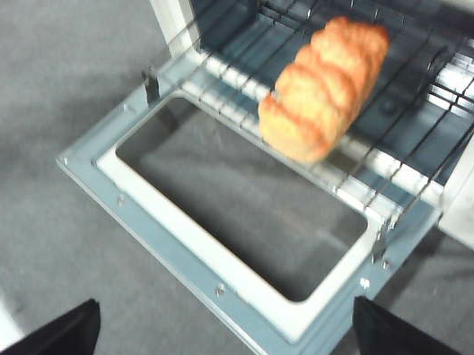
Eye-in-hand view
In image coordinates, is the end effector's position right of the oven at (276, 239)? No.
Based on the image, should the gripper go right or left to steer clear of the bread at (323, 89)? Left.
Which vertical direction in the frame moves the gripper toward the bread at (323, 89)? Up.
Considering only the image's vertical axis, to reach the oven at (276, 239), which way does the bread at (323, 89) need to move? Down.
